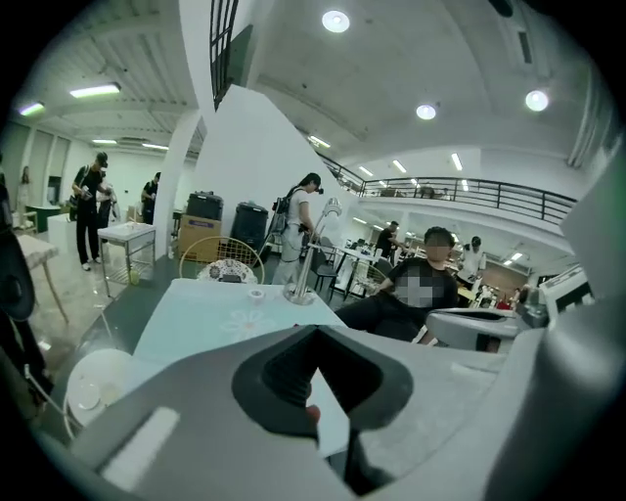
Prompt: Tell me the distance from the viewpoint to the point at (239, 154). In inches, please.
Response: approx. 96.2 inches

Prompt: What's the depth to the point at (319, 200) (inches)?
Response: approx. 140.0 inches

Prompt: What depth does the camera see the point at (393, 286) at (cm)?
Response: approx. 100.9 centimetres

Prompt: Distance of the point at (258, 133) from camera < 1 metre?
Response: no

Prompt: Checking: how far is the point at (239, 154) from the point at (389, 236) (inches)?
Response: approx. 142.7 inches

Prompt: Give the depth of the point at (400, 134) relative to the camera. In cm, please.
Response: approx. 359.1 centimetres

